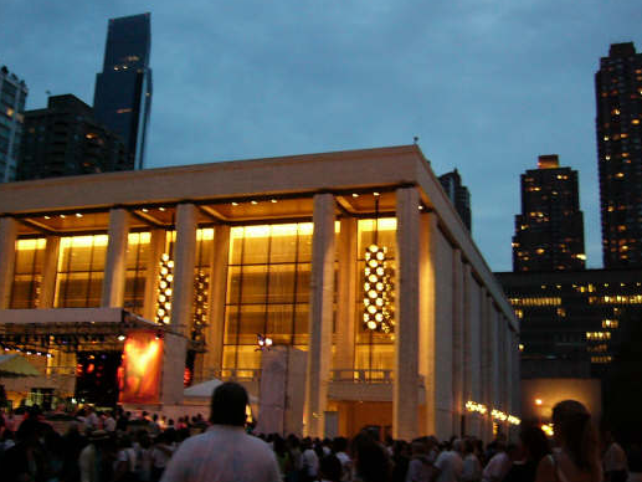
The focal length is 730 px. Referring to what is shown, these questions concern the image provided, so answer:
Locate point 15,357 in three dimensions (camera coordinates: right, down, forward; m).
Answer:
(-13.98, 5.31, 33.48)

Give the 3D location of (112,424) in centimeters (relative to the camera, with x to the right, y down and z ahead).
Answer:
(-644, 566, 2257)

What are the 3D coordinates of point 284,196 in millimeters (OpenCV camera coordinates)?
(-1975, -2418, 40351)

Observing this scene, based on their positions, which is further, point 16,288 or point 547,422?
point 547,422

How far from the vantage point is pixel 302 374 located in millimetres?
23398

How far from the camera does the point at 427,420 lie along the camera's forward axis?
38214 mm

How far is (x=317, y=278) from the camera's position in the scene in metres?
36.9

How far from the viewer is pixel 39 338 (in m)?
36.9

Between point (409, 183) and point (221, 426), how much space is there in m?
33.9

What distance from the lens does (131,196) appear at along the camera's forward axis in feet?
138

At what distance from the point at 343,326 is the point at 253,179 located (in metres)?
9.80

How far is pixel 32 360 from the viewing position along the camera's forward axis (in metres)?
46.4

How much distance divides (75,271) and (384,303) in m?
22.1

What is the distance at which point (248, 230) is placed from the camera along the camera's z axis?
1817 inches

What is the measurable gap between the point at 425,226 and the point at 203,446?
38326mm

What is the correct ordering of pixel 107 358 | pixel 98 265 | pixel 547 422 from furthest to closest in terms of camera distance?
pixel 547 422 > pixel 98 265 > pixel 107 358

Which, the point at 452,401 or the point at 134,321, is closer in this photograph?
the point at 134,321

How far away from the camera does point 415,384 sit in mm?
34566

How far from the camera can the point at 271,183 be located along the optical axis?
1553 inches

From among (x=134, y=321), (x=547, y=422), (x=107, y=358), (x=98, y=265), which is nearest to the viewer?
(x=134, y=321)

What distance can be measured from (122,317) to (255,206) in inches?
530

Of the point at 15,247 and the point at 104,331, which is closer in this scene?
the point at 104,331

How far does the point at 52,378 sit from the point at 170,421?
24960 mm
